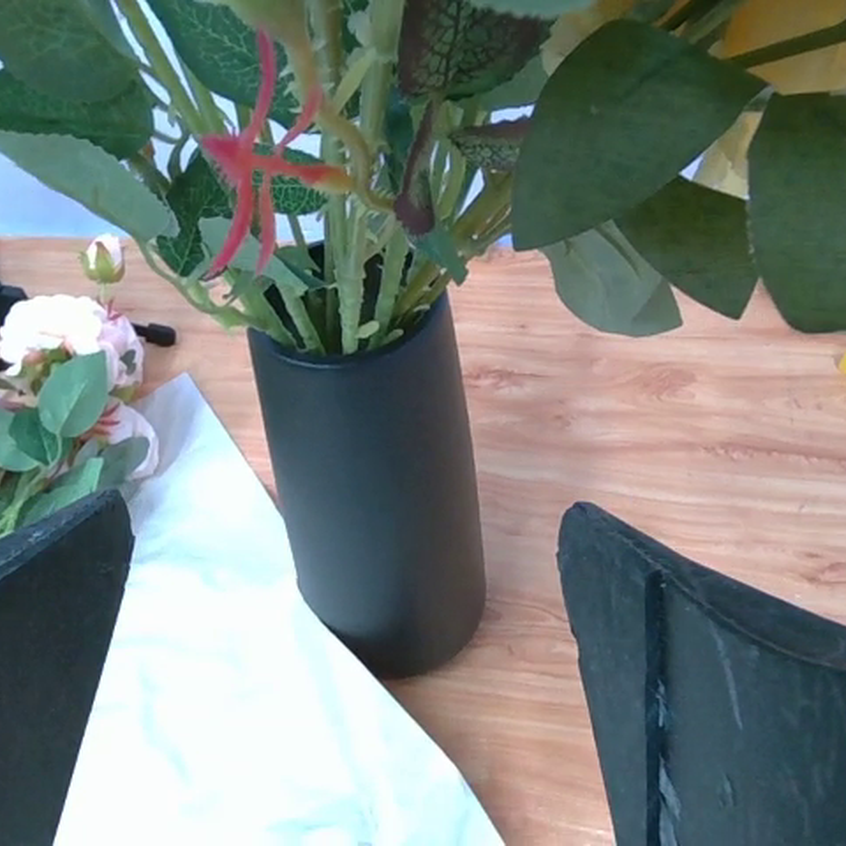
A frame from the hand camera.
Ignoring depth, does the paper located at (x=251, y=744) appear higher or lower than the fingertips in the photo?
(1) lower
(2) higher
(1) lower
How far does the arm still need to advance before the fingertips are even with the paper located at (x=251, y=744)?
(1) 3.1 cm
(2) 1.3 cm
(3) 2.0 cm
(1) 3.1 cm
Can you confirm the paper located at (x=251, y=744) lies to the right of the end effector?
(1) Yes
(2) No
(2) No
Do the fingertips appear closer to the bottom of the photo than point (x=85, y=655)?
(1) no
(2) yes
(1) no
